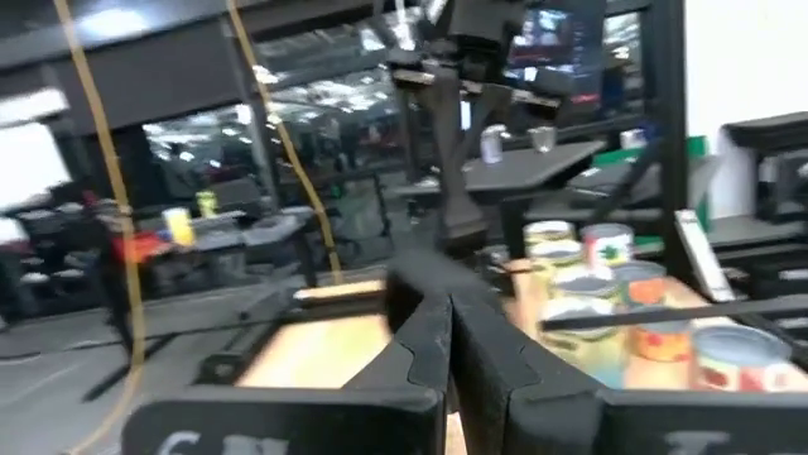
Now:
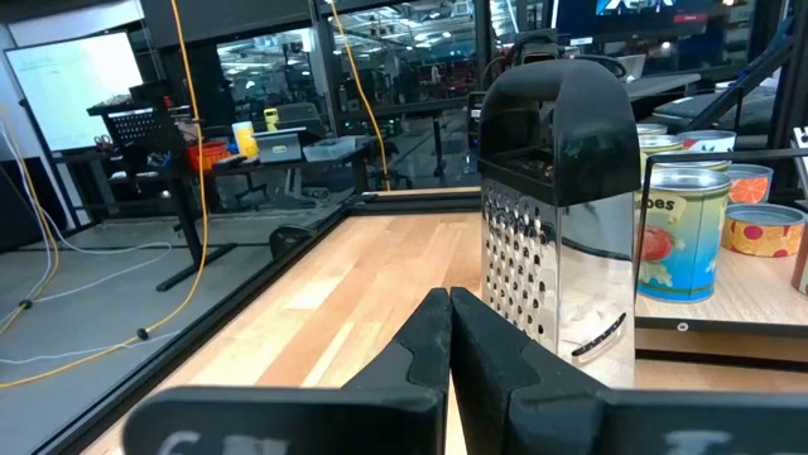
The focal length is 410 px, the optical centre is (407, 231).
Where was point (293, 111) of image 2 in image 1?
[231, 190]
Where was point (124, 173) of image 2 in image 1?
[43, 276]
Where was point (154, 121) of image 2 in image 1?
[74, 220]
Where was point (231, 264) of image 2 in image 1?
[172, 357]
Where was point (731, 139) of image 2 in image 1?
[626, 236]
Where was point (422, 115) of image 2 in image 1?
[363, 178]
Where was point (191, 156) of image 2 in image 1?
[119, 250]
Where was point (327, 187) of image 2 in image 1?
[272, 263]
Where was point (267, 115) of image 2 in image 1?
[203, 199]
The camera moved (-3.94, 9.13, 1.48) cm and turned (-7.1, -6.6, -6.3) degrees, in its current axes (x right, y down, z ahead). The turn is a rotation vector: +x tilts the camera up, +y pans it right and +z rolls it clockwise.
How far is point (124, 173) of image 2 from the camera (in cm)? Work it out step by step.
In image 1: (43, 276)
Lens distortion: small
Corrected for the turn = (43, 276) rotated by (7.1, 6.6, 6.3) degrees = (120, 189)
Shift in y = 189 - 173 = 16 px
Pixels from centre = 189 - 231 = -42 px
Depth = (focal length * move down - pixels from centre * move ahead) / shift = (410 * 9.13 - (-42) * 1.48) / 16 = (3743.3 - (-62.16)) / 16 = 3805.46 / 16 = 237.8 cm
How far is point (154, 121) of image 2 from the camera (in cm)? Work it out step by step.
In image 1: (74, 220)
Lens distortion: small
Corrected for the turn = (74, 220) rotated by (7.1, 6.6, 6.3) degrees = (147, 140)
Shift in y = 140 - 121 = 19 px
Pixels from centre = 140 - 231 = -91 px
Depth = (focal length * move down - pixels from centre * move ahead) / shift = (410 * 9.13 - (-91) * 1.48) / 19 = (3743.3 - (-134.68)) / 19 = 3877.98 / 19 = 204.1 cm
